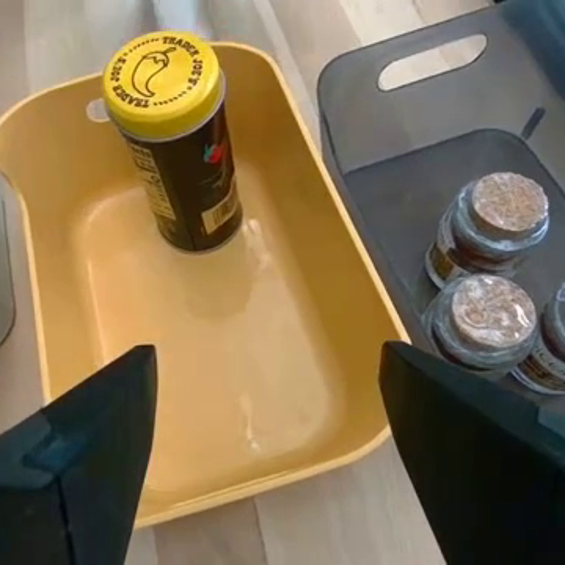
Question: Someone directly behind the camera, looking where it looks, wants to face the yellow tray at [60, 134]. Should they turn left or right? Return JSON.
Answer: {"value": "left"}

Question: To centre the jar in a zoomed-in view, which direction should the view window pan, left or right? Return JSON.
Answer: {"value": "left"}

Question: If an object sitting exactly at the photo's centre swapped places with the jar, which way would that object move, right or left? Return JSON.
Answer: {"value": "left"}

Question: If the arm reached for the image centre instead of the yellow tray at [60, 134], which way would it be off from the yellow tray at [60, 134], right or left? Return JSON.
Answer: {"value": "right"}

